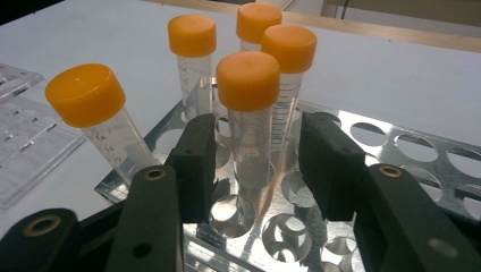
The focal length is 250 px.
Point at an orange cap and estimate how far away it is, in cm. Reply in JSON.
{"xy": [84, 92], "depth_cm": 7.2}
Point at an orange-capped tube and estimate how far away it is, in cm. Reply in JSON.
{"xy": [259, 15], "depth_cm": 10.9}
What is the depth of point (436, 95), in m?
0.264
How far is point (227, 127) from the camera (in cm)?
13.0
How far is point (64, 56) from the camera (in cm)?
34.0
